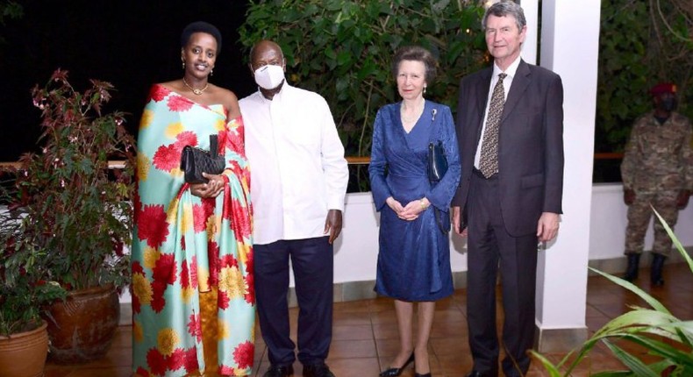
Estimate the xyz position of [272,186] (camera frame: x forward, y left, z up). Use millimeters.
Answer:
(2873, 344, 10)

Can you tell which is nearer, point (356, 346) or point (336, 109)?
point (356, 346)

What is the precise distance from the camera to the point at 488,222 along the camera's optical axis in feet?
9.34

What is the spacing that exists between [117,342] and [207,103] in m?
1.87

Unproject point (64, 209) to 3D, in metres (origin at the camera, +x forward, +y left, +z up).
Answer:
(3.30, 1.50, -0.11)

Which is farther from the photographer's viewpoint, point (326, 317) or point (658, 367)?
point (326, 317)

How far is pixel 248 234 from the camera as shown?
267 cm

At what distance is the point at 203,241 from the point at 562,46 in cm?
206

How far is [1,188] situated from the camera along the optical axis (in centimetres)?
321

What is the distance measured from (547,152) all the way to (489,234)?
1.49 feet

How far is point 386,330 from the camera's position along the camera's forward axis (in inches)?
153

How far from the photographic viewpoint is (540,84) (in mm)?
2770

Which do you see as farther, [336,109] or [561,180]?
[336,109]

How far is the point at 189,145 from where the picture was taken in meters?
2.47

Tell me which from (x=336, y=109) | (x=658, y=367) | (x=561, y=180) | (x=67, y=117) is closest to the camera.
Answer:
(x=658, y=367)

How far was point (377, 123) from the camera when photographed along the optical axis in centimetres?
304

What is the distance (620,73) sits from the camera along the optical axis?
240 inches

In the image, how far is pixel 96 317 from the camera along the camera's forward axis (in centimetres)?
334

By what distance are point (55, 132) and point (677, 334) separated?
125 inches

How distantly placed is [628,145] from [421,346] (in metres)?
3.05

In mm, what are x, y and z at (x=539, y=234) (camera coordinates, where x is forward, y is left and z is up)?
(2801, -874, -208)

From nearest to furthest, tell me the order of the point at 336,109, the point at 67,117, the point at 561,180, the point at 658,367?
the point at 658,367
the point at 561,180
the point at 67,117
the point at 336,109

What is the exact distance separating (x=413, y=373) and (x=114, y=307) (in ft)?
5.56
